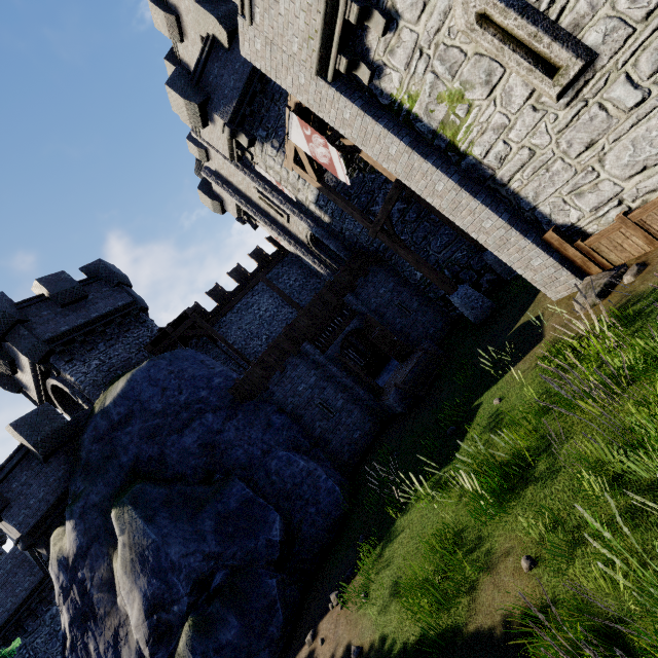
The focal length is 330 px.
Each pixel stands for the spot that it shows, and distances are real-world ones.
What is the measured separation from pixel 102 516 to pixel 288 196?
15.7 m

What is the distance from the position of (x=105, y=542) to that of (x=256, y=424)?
577cm

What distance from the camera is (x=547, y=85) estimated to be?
19.0 ft

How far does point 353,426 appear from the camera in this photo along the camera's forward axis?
13641 mm

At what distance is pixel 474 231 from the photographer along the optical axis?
853 centimetres

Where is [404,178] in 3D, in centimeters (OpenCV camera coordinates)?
(200, -398, 870)

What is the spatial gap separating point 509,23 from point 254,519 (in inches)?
500

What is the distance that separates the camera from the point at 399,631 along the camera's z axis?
5.12 metres

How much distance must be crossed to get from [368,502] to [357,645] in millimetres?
3869

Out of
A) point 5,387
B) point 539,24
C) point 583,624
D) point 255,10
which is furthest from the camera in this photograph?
point 5,387

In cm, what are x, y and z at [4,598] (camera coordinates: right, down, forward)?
(-1906, 1586, 1933)

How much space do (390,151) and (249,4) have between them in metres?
4.71

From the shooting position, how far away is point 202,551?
899 cm

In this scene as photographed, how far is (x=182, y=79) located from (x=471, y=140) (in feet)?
48.2

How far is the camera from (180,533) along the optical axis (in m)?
9.36

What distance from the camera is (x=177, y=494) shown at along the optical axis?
33.9 feet

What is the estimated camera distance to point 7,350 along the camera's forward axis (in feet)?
52.7

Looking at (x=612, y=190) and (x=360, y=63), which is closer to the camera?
(x=612, y=190)

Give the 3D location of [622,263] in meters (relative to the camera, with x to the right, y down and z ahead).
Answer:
(6.31, -1.40, 7.07)

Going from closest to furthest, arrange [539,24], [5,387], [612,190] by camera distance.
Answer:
1. [539,24]
2. [612,190]
3. [5,387]

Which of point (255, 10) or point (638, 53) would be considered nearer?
point (638, 53)

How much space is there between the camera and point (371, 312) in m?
15.2

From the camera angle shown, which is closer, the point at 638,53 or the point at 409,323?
the point at 638,53
